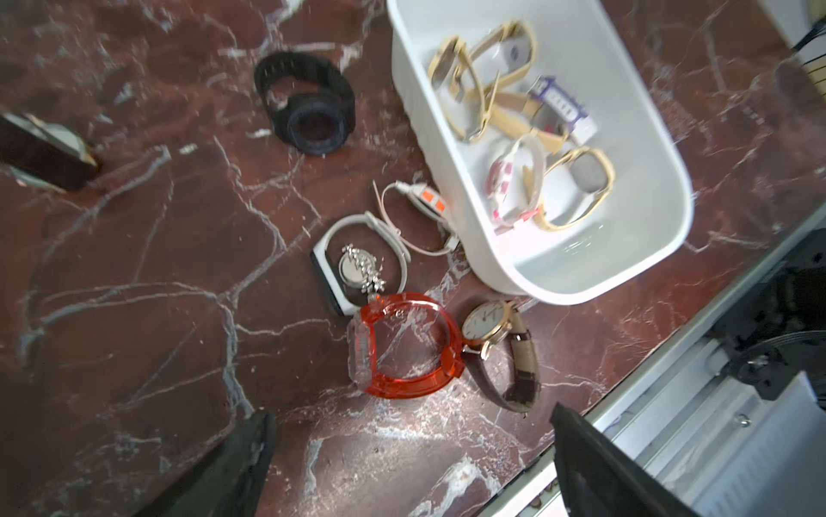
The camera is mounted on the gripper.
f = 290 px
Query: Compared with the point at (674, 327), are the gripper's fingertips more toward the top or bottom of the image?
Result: bottom
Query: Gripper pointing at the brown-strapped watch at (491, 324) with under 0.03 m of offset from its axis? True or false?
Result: false
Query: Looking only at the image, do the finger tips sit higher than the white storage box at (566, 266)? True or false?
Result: false
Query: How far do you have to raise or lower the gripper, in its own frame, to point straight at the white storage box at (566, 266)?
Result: down by 2.1 cm
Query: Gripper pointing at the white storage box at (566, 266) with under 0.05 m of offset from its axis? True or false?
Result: false
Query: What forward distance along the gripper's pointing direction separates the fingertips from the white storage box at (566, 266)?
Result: 13.7 cm
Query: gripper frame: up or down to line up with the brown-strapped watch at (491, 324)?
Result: down
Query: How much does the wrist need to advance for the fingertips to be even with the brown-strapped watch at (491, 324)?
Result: 9.3 cm
